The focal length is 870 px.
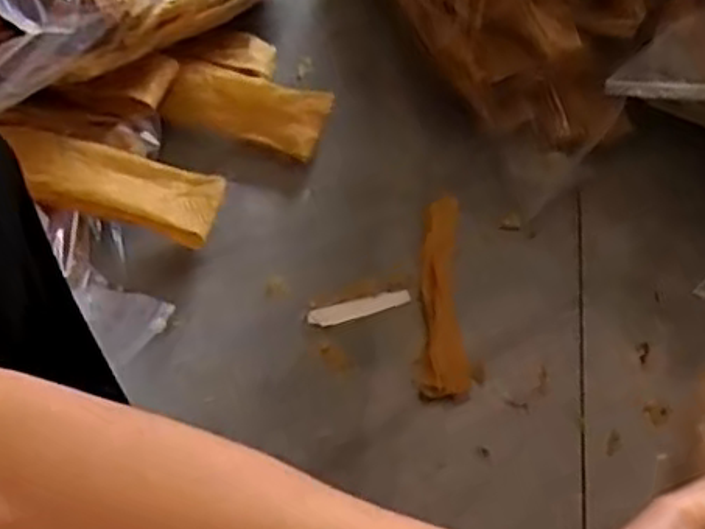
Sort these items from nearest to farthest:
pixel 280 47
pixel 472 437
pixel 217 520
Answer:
pixel 217 520
pixel 472 437
pixel 280 47

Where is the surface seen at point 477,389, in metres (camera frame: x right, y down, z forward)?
(0.120, 0.120, 0.819)

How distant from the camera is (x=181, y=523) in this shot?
0.291 m

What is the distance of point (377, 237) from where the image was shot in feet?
2.961

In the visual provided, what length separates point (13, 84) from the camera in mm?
787

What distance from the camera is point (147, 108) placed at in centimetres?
93.7

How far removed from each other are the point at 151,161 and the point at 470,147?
32.9cm

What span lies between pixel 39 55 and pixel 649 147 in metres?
0.588

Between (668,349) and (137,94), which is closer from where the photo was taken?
(668,349)

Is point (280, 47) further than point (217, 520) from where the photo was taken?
Yes

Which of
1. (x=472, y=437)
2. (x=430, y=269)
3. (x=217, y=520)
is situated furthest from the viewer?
(x=430, y=269)

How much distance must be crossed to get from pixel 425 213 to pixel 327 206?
105 millimetres

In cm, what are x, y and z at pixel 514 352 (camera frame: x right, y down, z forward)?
(16.0, 8.6, 83.9)

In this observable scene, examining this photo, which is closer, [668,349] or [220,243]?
[668,349]

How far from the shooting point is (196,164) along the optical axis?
0.945m

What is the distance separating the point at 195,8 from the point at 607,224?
48.0 centimetres

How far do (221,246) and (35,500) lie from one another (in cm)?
64.7

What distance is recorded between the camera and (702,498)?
33.6 cm

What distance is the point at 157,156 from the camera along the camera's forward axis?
3.055 ft

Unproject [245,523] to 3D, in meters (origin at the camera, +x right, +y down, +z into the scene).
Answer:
(-0.036, 0.088, 0.295)

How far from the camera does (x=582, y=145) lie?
2.993ft

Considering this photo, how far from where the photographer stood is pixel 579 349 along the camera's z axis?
2.772 ft

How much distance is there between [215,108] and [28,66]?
8.62 inches
